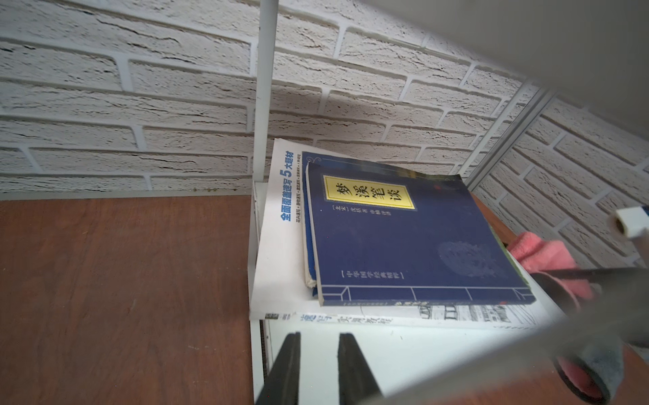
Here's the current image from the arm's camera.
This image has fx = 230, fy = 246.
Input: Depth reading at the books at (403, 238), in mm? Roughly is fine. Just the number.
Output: 195
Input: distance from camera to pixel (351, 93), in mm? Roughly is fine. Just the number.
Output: 434
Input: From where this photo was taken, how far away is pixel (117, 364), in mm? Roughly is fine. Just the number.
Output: 251
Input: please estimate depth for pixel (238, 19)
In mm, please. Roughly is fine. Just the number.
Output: 313
